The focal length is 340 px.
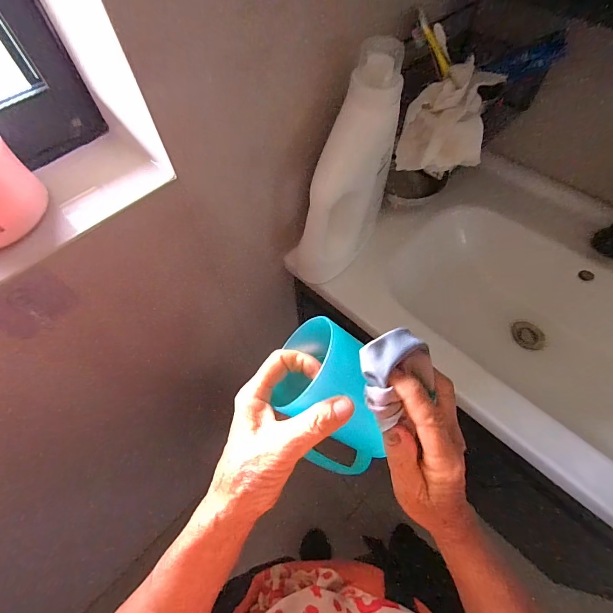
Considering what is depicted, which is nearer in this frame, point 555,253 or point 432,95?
point 432,95

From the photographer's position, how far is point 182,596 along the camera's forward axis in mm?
225

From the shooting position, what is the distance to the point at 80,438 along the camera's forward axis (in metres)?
0.469

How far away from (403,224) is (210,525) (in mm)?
541

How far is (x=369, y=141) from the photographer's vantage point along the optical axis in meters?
0.424

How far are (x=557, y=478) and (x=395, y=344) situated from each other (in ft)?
1.224

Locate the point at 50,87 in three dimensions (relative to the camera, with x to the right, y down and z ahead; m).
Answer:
(-0.258, -0.220, 0.346)

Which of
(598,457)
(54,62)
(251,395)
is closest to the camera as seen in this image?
(251,395)

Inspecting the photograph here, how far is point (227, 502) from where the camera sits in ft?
0.731

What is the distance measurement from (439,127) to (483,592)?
0.490 m

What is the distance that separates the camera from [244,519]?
9.09 inches

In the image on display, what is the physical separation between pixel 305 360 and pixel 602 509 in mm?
427

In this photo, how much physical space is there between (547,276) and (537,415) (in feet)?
1.023

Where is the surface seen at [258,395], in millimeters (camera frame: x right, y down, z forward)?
(-35, 66, 252)

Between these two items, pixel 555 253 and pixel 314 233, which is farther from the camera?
pixel 555 253

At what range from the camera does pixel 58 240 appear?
0.326 metres

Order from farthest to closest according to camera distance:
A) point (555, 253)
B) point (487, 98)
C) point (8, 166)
1. point (555, 253)
2. point (487, 98)
3. point (8, 166)

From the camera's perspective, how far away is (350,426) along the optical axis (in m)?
0.271

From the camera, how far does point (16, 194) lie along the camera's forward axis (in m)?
0.305

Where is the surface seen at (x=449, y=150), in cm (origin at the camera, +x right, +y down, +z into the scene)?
(18.8, -20.5, 45.0)

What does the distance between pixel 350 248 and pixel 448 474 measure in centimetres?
37.5

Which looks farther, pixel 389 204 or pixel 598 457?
pixel 389 204

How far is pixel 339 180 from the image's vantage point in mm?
434
